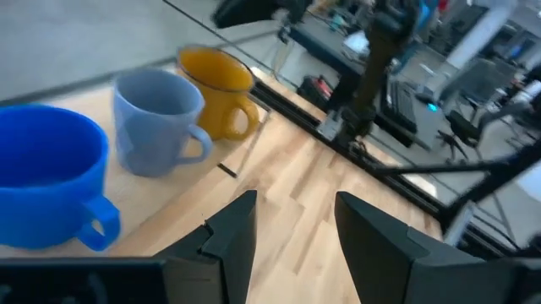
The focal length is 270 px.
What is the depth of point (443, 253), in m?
0.060
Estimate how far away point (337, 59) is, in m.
1.247
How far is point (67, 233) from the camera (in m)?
0.211
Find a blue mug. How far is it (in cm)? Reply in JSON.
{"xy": [46, 178], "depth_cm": 23.7}
